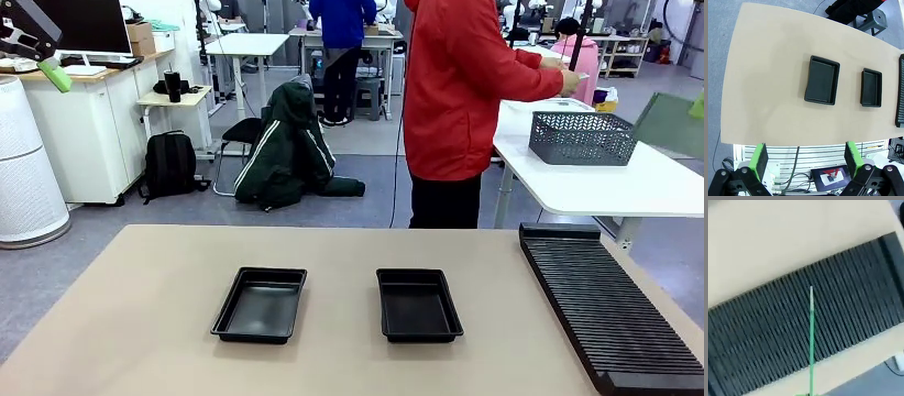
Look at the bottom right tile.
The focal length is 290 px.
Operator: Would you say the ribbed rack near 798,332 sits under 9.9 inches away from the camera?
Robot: no
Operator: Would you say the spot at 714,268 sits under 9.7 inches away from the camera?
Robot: no
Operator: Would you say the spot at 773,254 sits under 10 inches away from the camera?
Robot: no
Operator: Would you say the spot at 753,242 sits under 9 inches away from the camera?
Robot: no
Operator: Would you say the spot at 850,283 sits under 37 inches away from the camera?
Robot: yes
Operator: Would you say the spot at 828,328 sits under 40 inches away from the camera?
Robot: yes
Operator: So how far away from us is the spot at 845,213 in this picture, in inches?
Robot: 22.3 inches
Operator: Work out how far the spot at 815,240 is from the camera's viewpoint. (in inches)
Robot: 22.0 inches
